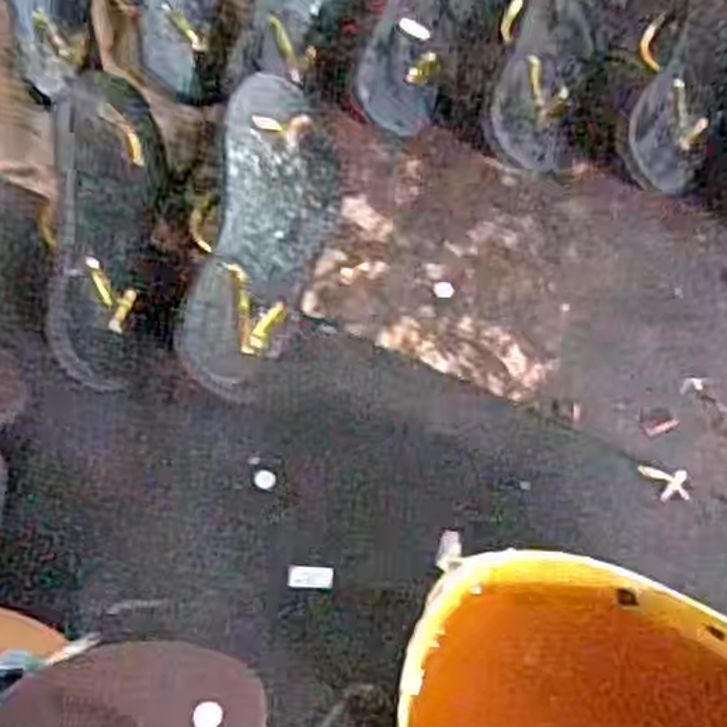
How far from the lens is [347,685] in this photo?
1.793 feet

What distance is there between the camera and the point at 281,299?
25.25 inches

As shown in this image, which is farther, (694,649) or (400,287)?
(400,287)

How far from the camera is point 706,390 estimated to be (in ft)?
2.073

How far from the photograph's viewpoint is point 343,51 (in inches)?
30.57

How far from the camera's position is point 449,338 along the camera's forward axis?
65.8cm

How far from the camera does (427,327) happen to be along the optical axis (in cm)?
66.5

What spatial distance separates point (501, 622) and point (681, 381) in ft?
0.827

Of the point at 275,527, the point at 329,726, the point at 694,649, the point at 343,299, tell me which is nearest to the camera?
the point at 694,649

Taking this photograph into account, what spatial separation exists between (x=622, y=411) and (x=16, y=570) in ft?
1.234

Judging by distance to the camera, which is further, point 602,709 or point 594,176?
point 594,176

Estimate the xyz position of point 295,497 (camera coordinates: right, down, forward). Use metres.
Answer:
(-0.041, 0.082, 0.600)

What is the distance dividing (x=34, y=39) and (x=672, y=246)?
1.631ft

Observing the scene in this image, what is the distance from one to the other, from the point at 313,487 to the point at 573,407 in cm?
17.2

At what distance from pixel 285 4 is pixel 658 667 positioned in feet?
1.793

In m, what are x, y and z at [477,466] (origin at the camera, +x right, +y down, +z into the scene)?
(0.071, 0.064, 0.609)

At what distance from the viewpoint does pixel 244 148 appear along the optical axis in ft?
2.194

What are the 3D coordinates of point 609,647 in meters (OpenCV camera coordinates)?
(0.114, 0.132, 0.455)

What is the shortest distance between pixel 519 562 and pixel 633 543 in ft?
0.461

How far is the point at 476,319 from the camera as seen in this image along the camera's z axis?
0.664m

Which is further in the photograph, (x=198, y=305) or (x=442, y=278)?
(x=442, y=278)

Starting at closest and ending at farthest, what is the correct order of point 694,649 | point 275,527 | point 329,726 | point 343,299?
point 694,649 → point 329,726 → point 275,527 → point 343,299

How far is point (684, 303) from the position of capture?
26.04 inches
